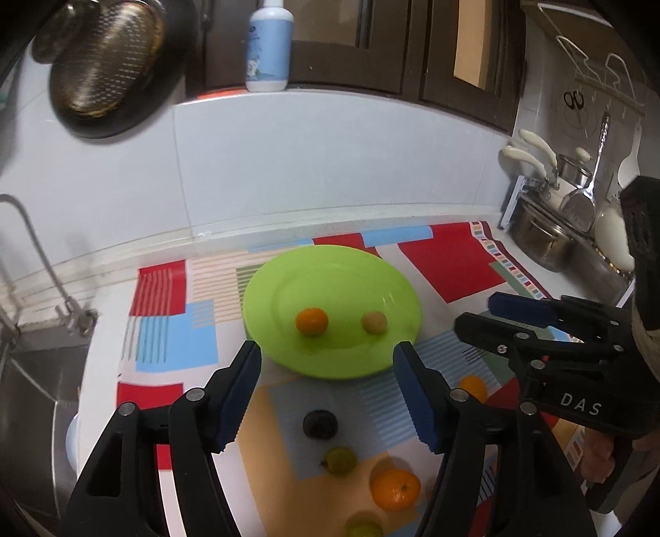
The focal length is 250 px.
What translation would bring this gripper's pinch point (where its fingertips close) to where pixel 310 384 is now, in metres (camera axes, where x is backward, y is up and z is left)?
(-0.108, -0.070, 0.017)

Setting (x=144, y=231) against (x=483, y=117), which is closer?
(x=144, y=231)

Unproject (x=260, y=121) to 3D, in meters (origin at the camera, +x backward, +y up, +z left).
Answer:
(-0.273, 0.205, 0.087)

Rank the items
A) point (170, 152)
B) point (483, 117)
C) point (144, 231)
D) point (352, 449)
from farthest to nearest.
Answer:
point (483, 117)
point (144, 231)
point (170, 152)
point (352, 449)

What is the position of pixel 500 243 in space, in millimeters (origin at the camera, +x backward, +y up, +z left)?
(-483, 84, -401)

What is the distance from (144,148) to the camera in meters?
0.23

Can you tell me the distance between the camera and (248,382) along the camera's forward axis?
0.310 ft

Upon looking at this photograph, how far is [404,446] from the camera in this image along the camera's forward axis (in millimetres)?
192

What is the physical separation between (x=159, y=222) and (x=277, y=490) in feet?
1.20

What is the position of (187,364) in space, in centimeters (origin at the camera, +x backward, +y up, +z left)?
(-23.7, -9.3, 15.3)

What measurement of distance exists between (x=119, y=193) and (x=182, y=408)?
35.1 centimetres

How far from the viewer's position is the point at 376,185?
39.9cm

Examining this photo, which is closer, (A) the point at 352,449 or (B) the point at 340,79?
(A) the point at 352,449

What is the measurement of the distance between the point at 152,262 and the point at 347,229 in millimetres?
325

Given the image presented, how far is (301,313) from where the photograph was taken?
270 mm

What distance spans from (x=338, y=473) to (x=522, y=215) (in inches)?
25.64

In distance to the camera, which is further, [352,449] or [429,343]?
[429,343]

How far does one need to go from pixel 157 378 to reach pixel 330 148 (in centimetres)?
37.1

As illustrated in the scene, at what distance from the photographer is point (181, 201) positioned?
30.4cm

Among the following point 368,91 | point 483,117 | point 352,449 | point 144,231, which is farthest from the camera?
point 483,117

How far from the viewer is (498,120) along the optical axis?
1.417 feet

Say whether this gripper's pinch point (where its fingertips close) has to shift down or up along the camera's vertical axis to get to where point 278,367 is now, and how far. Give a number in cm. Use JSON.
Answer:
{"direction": "down", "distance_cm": 5.6}

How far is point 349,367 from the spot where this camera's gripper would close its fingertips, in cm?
12.5

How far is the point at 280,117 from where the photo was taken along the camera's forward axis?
27.8cm

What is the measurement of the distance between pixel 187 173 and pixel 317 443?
1.156 ft

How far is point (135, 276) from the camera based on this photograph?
32.3 cm

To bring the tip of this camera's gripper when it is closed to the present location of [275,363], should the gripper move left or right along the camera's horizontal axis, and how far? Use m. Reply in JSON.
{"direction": "left", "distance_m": 0.054}
